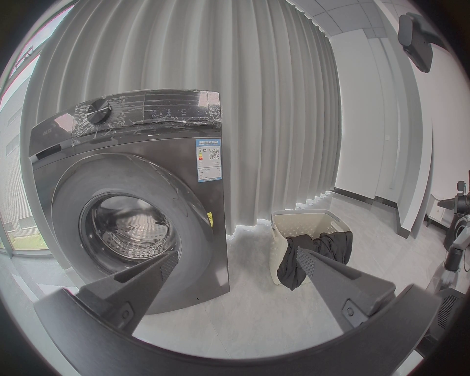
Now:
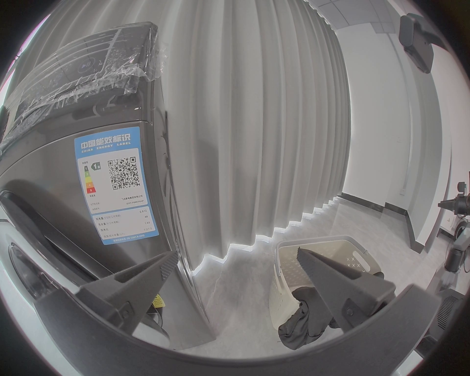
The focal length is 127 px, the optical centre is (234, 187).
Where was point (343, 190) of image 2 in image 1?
[335, 185]
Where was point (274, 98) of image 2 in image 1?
[270, 109]
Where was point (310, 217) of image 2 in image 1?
[303, 206]
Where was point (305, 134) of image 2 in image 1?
[296, 137]
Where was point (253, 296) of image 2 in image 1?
[256, 261]
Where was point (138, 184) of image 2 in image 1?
[219, 158]
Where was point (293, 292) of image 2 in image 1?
[284, 237]
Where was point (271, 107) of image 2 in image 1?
[267, 116]
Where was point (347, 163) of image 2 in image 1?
[339, 161]
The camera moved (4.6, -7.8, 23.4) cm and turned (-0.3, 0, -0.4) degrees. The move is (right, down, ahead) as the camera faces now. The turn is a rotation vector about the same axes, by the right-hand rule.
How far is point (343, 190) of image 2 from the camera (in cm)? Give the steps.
In image 1: (335, 185)
Lens distortion: too large to triangulate
Depth ≈ 165.4 cm
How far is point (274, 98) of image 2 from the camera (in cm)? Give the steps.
In image 1: (270, 109)
Lens distortion: too large to triangulate
Depth ≈ 65.2 cm
